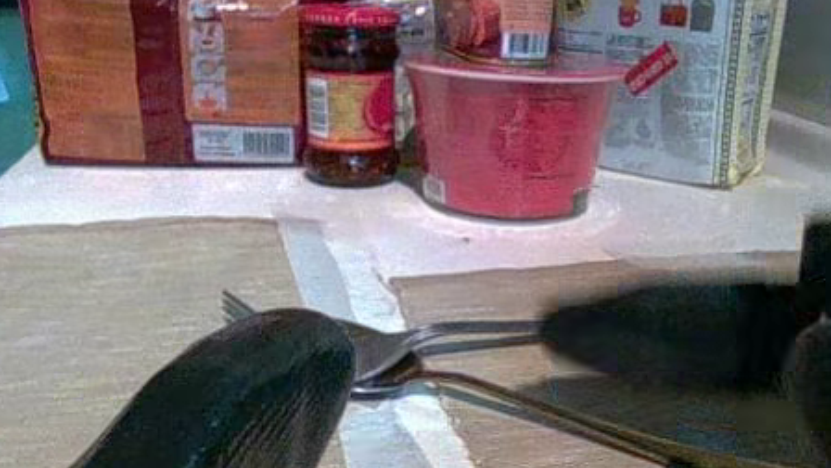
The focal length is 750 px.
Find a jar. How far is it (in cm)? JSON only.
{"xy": [353, 51], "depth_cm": 43.5}
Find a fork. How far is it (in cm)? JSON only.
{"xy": [370, 355], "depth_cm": 26.3}
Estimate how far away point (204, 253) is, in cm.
34.6
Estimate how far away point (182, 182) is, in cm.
45.8
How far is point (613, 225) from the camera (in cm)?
42.6
